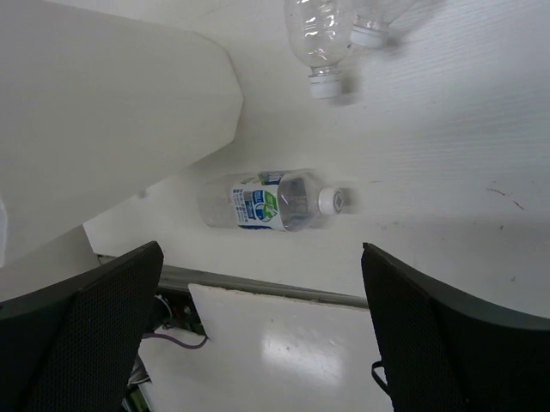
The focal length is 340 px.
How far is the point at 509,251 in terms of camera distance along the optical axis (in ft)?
1.06

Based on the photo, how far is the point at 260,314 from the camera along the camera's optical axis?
1.848 feet

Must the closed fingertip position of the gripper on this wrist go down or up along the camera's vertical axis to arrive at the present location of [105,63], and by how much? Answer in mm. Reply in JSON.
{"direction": "up", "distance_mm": 136}

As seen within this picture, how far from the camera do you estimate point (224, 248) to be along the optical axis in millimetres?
559

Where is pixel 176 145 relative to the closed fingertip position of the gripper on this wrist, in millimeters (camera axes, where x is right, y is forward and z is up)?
(-94, 194, 84)

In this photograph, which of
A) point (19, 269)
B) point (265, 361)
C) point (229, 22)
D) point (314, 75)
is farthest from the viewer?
point (19, 269)

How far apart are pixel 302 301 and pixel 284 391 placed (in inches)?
8.84

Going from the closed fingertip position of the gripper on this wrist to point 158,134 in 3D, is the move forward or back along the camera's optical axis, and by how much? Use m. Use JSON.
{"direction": "forward", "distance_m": 0.167}

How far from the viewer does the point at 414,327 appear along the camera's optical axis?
0.09 m

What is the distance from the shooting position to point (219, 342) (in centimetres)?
66.9

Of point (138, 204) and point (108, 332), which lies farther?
point (138, 204)

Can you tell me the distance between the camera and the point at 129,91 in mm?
282

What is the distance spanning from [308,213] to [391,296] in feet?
0.97

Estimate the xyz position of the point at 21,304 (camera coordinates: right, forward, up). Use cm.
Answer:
(-6.1, 8.1, -2.3)

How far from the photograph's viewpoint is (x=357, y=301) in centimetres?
44.8

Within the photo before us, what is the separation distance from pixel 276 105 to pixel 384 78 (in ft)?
0.43

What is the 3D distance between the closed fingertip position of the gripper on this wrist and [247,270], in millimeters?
408

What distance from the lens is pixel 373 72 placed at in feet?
1.09

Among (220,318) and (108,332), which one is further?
(220,318)

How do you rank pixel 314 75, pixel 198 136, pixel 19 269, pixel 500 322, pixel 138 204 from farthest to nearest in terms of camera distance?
pixel 19 269, pixel 138 204, pixel 198 136, pixel 314 75, pixel 500 322

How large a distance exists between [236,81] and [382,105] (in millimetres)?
188

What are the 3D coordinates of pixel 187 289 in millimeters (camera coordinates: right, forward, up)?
(-174, 668, -156)

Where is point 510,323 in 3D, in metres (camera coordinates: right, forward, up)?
(0.044, 0.062, -0.021)

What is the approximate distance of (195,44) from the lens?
0.38 meters

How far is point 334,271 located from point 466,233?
16.9cm

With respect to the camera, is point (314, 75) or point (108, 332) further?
point (314, 75)

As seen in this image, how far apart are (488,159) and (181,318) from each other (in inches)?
24.86
